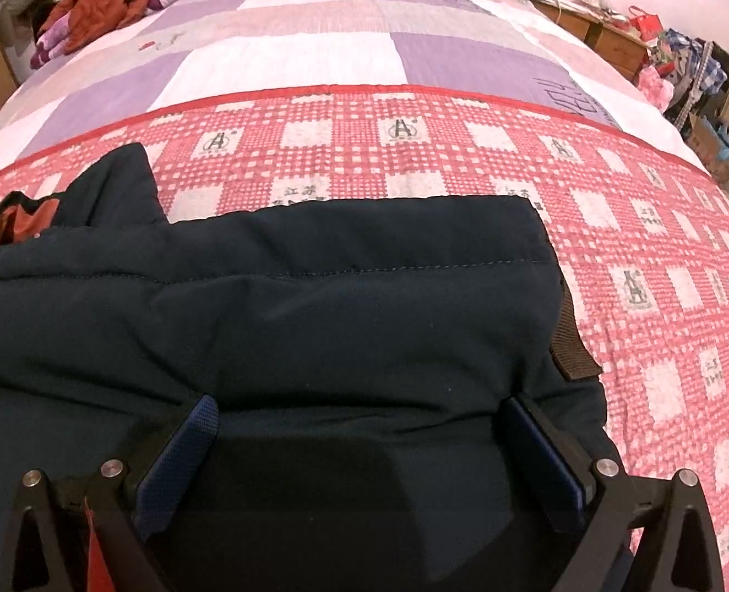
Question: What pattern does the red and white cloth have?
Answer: It has a checked pattern with dark printed letters and characters in some of the pale squares.

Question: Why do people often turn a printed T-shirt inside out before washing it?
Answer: to protect the print

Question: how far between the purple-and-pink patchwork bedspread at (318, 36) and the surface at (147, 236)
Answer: 43.5 cm

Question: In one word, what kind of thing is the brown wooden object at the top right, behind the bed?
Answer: desk

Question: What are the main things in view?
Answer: dark garment, bed covers, gripper fingers, wooden furniture, scattered clothes

